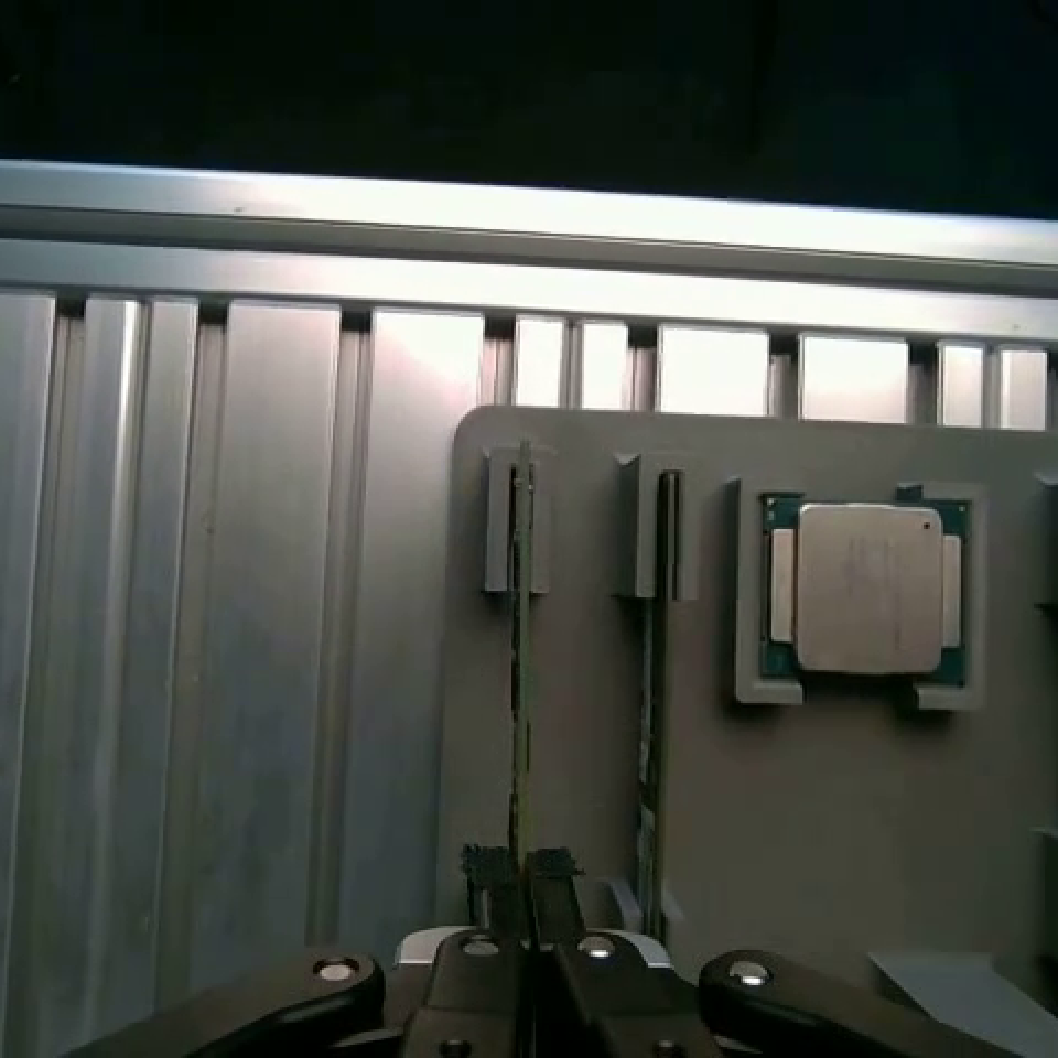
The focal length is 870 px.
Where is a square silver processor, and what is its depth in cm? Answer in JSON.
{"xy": [869, 616], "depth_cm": 21.8}
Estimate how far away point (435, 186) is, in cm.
24.3
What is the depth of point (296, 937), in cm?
23.1
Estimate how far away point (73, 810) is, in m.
0.232
